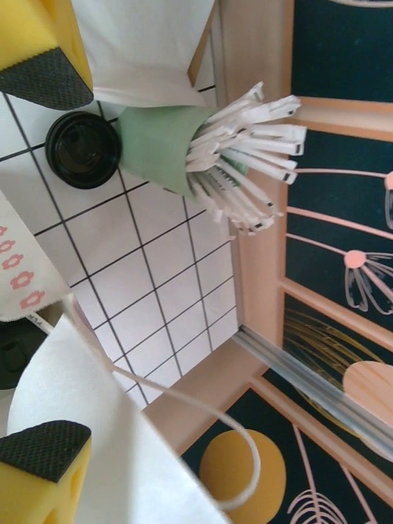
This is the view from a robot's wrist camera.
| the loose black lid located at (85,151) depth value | 401 millimetres. |
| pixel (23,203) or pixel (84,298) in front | Pixel (23,203). |
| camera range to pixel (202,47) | 417 millimetres. |
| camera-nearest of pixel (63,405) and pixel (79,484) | Pixel (79,484). |
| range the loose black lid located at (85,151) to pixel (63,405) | 323 millimetres. |
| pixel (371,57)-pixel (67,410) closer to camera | Pixel (67,410). |
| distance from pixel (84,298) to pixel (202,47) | 394 millimetres. |
